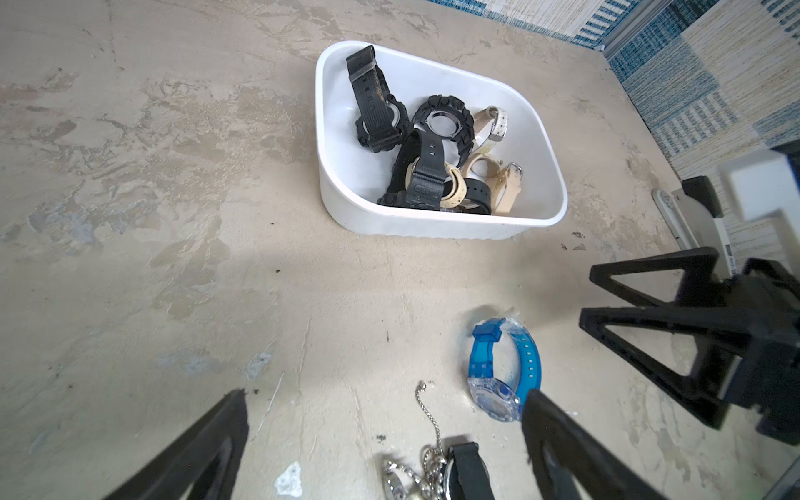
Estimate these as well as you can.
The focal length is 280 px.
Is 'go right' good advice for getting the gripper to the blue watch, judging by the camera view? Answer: yes
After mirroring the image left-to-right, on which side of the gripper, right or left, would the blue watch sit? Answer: left
